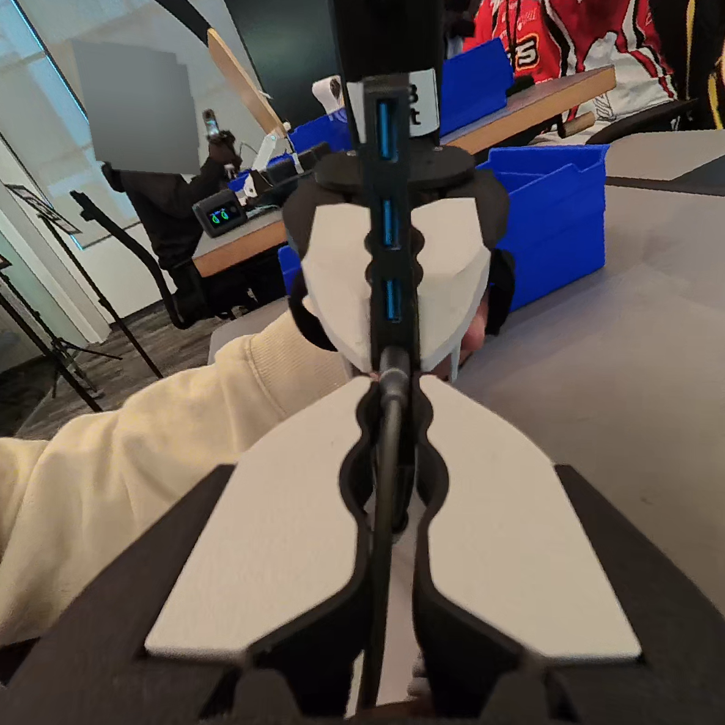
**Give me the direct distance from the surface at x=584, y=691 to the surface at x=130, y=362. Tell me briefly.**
The surface at x=584, y=691 and the surface at x=130, y=362 are 4.205 m apart.

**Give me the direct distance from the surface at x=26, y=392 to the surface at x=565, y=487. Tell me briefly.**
The surface at x=26, y=392 and the surface at x=565, y=487 are 4.796 m apart.

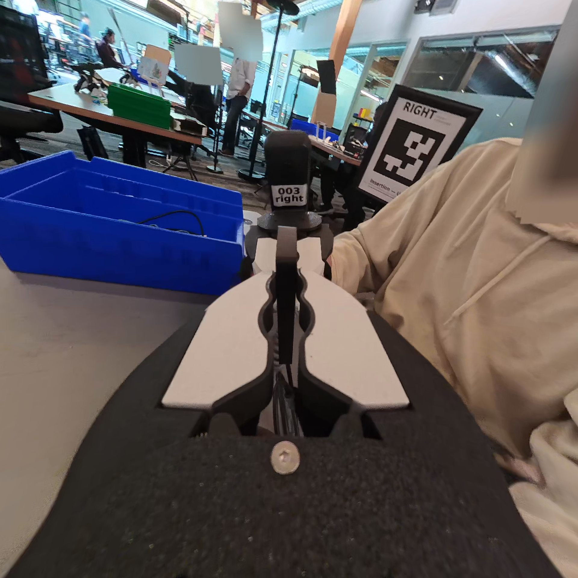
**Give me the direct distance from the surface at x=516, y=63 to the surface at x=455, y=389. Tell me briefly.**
The surface at x=516, y=63 and the surface at x=455, y=389 are 4.935 m apart.

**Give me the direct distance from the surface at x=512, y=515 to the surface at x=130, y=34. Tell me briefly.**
The surface at x=512, y=515 and the surface at x=130, y=34 are 6.843 m apart.

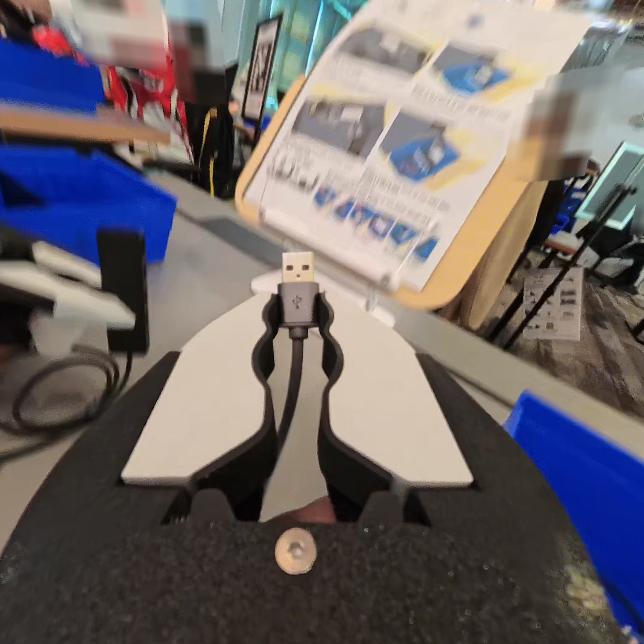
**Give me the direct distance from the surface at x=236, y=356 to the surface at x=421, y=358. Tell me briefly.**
The surface at x=236, y=356 and the surface at x=421, y=358 are 0.051 m apart.

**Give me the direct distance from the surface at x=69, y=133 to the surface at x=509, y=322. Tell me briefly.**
The surface at x=69, y=133 and the surface at x=509, y=322 are 2.899 m apart.

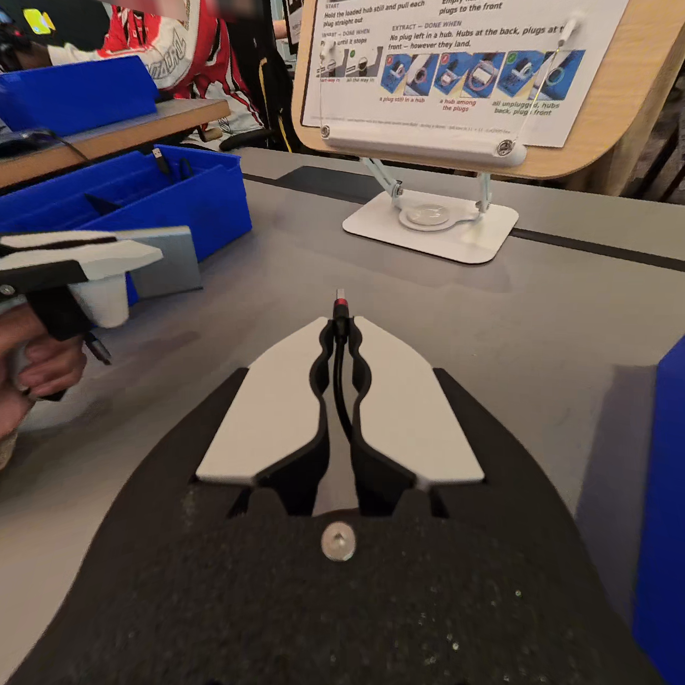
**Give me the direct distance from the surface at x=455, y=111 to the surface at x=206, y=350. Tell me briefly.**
The surface at x=455, y=111 and the surface at x=206, y=350 are 0.337 m apart.

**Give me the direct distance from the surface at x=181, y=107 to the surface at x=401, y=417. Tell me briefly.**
The surface at x=181, y=107 and the surface at x=401, y=417 are 0.999 m apart.

